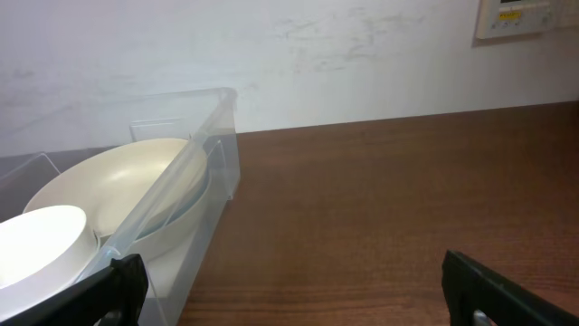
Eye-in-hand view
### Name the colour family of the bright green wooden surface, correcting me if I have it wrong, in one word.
Brown

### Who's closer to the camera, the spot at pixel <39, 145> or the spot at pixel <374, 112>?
The spot at pixel <39, 145>

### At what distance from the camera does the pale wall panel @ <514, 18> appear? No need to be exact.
19 in

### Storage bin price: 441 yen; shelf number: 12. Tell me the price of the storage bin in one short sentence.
The storage bin costs 441 yen.

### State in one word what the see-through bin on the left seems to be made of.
Plastic

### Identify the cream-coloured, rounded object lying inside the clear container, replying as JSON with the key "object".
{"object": "bowl"}

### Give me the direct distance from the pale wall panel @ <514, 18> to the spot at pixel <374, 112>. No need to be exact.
11 in

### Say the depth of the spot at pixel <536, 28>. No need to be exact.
20 in

